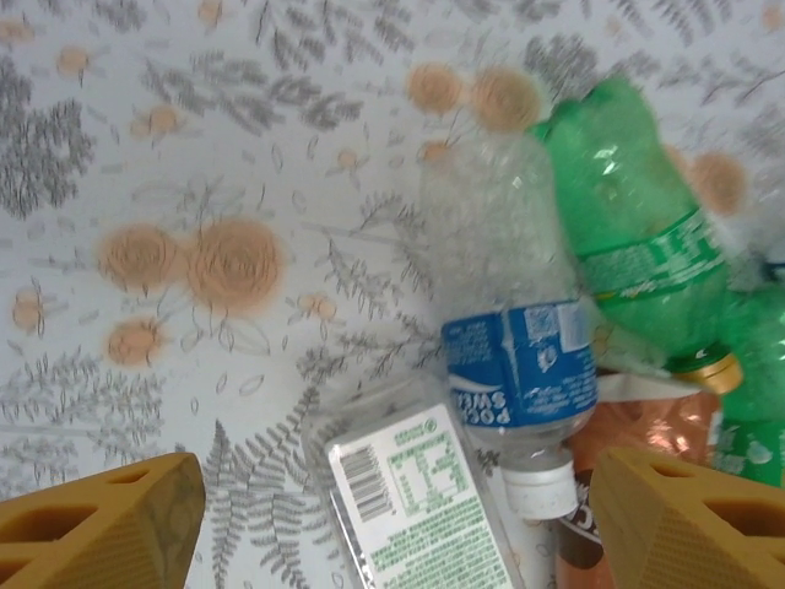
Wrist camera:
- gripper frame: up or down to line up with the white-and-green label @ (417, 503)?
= down
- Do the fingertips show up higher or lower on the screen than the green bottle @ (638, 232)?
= Lower
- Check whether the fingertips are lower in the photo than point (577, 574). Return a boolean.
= False
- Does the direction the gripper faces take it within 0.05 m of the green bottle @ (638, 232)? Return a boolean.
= False
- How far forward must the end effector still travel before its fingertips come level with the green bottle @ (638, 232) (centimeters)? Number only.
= 13.9
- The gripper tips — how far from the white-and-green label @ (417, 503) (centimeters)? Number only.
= 11.2
